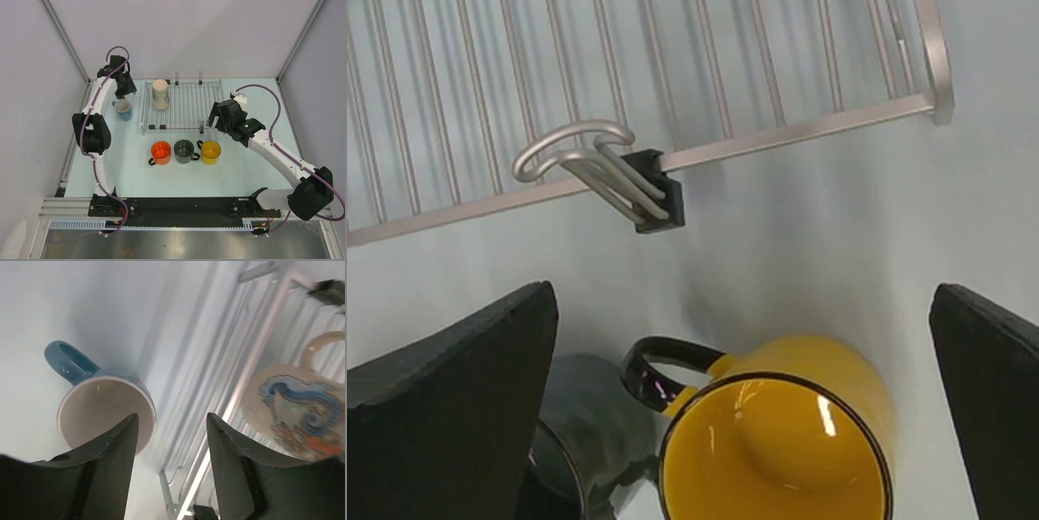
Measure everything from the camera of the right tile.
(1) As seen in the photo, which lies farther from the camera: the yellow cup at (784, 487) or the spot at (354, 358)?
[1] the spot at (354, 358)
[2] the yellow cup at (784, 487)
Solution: 1
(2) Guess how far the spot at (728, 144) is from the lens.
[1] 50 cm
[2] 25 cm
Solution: 2
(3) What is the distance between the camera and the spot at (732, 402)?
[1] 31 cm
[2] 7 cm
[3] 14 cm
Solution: 1
